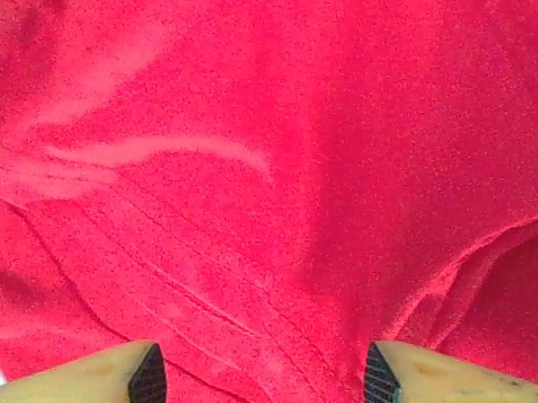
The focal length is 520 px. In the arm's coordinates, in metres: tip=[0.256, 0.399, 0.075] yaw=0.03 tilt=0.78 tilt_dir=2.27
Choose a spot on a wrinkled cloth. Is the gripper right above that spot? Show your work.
Wrinkled cloth: at (278, 110)
Spot straight below the gripper: (355, 331)
Gap right in the image ≈ -0.024 m
Gap up in the image ≈ 0.061 m
Image right, in the arm's axes = (cos(yaw), sin(yaw)) = (cos(0.03), sin(0.03)) = (1.000, 0.030)
Image up, in the arm's axes = (-sin(yaw), cos(yaw)) = (-0.030, 1.000)
Move = gap right · image right + gap up · image up = -0.024 · (1.000, 0.030) + 0.061 · (-0.030, 1.000) = (-0.026, 0.060) m
Goal = tip + move = (0.256, 0.399) + (-0.026, 0.060) = (0.230, 0.459) m
Length of the move = √((-0.026)² + 0.060²) = 0.065 m
Lined up (within 0.02 m)? 0.065 ≥ 0.02, so no
